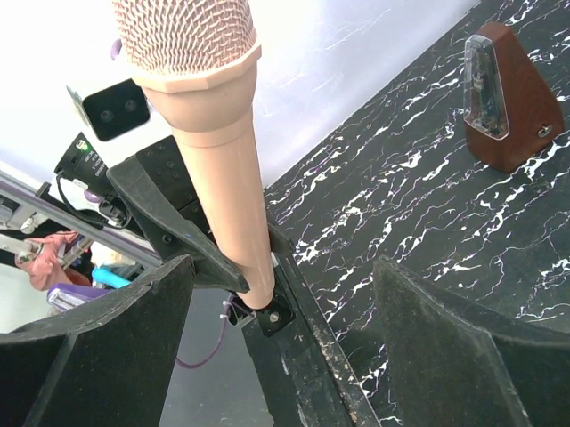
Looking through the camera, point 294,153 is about 87.1 cm away.
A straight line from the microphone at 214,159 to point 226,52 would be 4.6 cm long.
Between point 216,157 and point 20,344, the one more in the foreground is point 20,344.
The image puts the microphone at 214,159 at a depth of 14.4 cm.
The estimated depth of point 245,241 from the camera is 19.3 cm.
